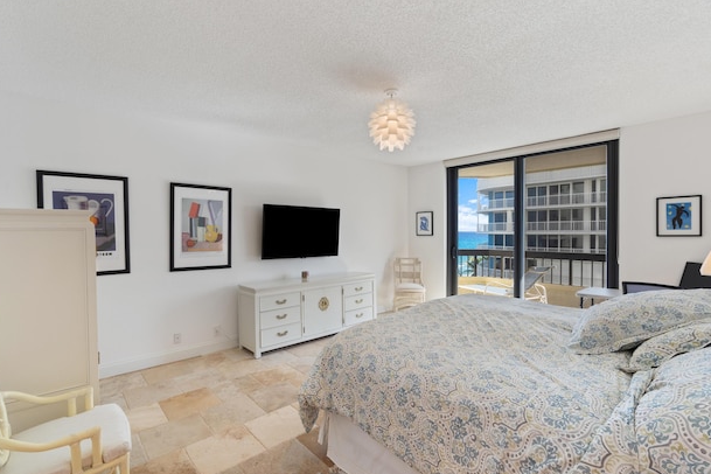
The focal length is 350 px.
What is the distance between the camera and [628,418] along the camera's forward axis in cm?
102

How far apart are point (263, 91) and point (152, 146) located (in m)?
1.45

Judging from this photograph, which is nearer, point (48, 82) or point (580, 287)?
point (48, 82)

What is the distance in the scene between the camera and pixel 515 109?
308 centimetres

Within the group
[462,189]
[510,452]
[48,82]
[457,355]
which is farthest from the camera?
[462,189]

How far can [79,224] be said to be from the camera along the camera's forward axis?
1889mm

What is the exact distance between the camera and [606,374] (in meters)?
1.40

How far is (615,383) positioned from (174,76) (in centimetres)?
302

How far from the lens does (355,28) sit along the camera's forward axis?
6.09ft

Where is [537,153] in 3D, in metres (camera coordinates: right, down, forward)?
(2.30, -1.06, 4.39)

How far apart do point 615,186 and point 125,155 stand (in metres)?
5.06

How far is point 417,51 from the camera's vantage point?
6.88 feet

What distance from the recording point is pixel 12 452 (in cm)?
147

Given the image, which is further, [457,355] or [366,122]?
[366,122]

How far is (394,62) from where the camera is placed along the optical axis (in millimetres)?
2220

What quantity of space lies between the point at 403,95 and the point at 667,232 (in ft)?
9.68

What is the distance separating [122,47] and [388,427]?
2528 millimetres

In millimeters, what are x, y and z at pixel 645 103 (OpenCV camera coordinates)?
(2462, -1136, 2945)

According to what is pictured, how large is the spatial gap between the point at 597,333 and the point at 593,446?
0.86 m

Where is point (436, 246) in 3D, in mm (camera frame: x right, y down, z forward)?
(1273, 157, 5487)

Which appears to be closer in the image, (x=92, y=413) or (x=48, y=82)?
(x=92, y=413)

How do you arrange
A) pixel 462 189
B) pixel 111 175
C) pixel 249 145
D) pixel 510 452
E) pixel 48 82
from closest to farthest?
pixel 510 452 → pixel 48 82 → pixel 111 175 → pixel 249 145 → pixel 462 189

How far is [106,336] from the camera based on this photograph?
10.4ft
